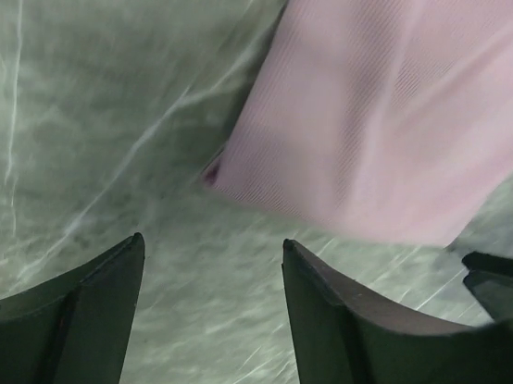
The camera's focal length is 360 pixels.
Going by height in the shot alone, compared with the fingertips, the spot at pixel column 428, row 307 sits lower.
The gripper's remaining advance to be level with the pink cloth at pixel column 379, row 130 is 51 mm.
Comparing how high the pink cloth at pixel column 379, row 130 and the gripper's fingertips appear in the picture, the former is higher.
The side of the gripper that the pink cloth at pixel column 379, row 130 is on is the right.
